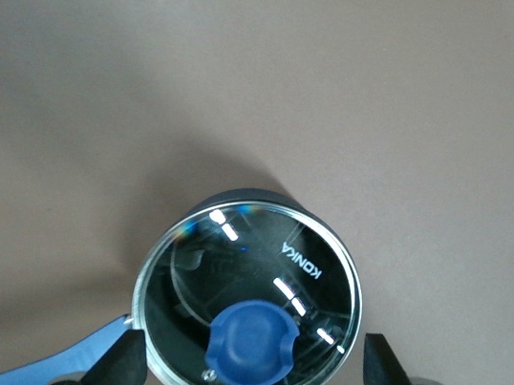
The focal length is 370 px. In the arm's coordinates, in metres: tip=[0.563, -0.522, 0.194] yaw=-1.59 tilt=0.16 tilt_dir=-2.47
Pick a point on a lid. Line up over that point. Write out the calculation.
Lid: pixel (247, 303)
Going straight down, the gripper lands at: (251, 299)
Offset right in the picture: about -0.002 m
Offset up in the picture: about -0.002 m
Picture right, in the arm's axes = (cos(yaw), sin(yaw)) = (cos(-1.59), sin(-1.59)) = (-0.019, -1.000)
Picture up, in the arm's axes = (-sin(yaw), cos(yaw)) = (1.000, -0.019)
Move = offset right * picture right + offset up * picture up = -0.002 * (-0.019, -1.000) + (-0.002) * (1.000, -0.019) = (-0.002, 0.002) m
New position = tip + move = (0.563, -0.522) + (-0.002, 0.002) = (0.561, -0.520) m
Length of the move = sqrt((-0.002)^2 + 0.002^2) = 0.003 m
Already lined up (within 0.02 m)? 0.003 < 0.02, so yes
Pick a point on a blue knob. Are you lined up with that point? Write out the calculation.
Blue knob: pixel (253, 333)
Going straight down, the gripper lands at: (251, 299)
Offset right in the picture: about 0.000 m
Offset up in the picture: about -0.026 m
Picture right, in the arm's axes = (cos(yaw), sin(yaw)) = (cos(-1.59), sin(-1.59)) = (-0.019, -1.000)
Picture up, in the arm's axes = (-sin(yaw), cos(yaw)) = (1.000, -0.019)
Move = offset right * picture right + offset up * picture up = 0.000 * (-0.019, -1.000) + (-0.026) * (1.000, -0.019) = (-0.026, 0.000) m
New position = tip + move = (0.563, -0.522) + (-0.026, 0.000) = (0.537, -0.522) m
Length of the move = sqrt((-0.026)^2 + 0.000^2) = 0.026 m
Lined up (within 0.02 m)? 0.026 >= 0.02, so no
